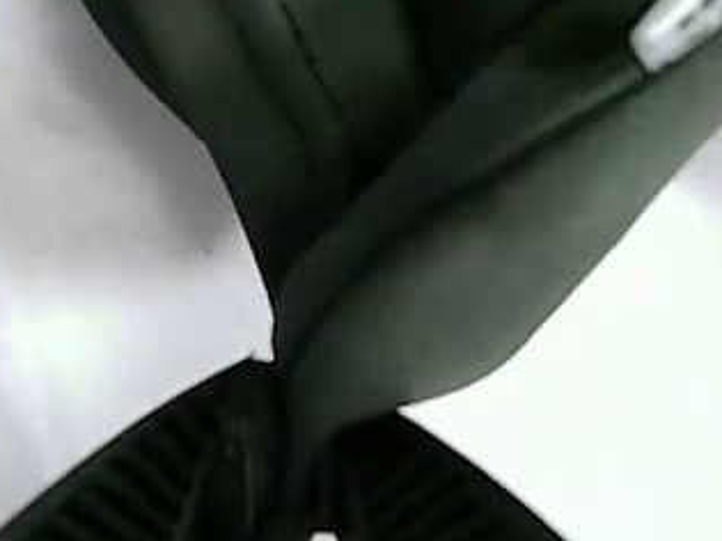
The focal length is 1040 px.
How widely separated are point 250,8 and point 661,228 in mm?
74

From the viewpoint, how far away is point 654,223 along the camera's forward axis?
165 mm

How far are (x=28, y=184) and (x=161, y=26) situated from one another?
38 millimetres

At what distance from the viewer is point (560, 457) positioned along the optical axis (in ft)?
0.611

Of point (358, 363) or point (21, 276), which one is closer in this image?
point (358, 363)

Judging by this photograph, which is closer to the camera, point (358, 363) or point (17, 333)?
point (358, 363)

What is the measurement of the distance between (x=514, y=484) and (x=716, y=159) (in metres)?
0.067

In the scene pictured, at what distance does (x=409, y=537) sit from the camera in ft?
0.337

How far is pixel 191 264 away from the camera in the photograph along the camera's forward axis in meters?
0.164

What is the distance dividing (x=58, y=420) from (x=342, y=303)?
7.1 cm

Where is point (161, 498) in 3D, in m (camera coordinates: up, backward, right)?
(-0.023, -0.106, -0.020)

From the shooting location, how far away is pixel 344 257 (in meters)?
0.131

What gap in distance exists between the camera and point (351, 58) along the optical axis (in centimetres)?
14.1

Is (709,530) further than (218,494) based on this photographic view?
Yes

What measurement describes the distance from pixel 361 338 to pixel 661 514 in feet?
0.304

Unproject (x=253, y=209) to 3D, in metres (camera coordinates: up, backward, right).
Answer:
(0.008, -0.143, -0.015)

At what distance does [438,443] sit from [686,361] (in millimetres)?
75

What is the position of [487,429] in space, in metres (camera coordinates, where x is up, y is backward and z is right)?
(-0.028, -0.182, 0.022)

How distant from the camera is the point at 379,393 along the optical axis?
0.128 m

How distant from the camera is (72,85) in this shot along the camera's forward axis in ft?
0.489

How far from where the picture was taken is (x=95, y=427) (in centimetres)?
17.7
